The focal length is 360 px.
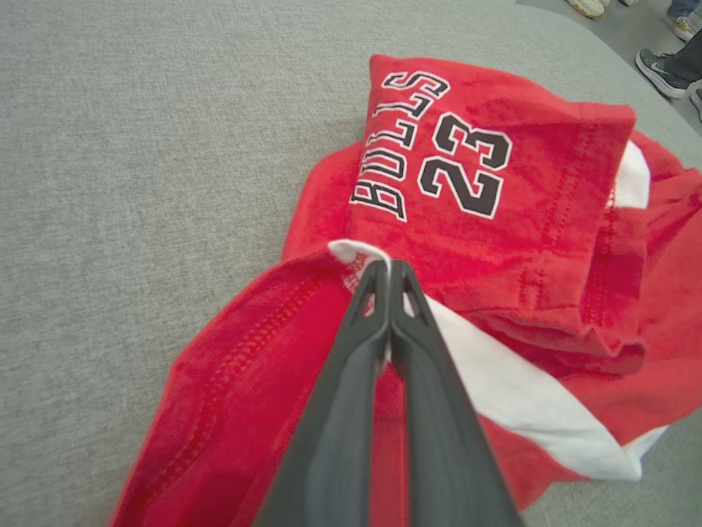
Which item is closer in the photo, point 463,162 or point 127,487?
point 127,487

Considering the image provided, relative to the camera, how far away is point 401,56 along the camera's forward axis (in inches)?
9.54

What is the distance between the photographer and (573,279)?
0.376 ft

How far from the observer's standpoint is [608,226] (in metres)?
0.124

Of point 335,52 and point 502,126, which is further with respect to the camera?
point 335,52

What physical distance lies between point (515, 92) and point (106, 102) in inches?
6.55

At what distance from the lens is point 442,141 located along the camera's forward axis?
0.417 ft

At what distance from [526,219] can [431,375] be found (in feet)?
0.274

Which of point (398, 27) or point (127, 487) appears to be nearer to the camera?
point (127, 487)

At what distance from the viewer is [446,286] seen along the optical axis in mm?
122

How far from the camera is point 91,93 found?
0.154 m

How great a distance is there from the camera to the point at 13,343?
10.6 cm

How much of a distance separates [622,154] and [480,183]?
2.03 inches

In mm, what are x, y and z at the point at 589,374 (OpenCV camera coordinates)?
(89, 42, 129)

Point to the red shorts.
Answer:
(529, 241)

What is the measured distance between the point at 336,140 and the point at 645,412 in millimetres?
179

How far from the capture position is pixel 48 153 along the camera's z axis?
0.135 m

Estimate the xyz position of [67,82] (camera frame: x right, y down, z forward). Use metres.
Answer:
(-0.121, -0.077, 0.153)
